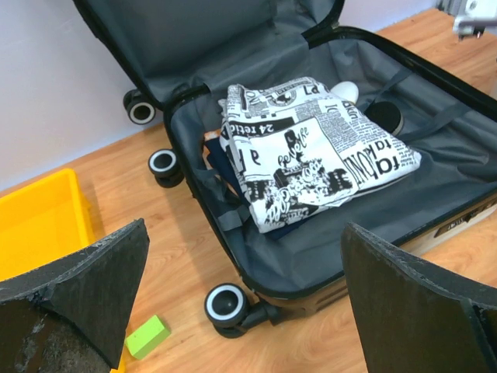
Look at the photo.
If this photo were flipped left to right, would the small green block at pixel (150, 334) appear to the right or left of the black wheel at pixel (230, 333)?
right
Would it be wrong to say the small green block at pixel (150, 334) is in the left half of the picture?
no
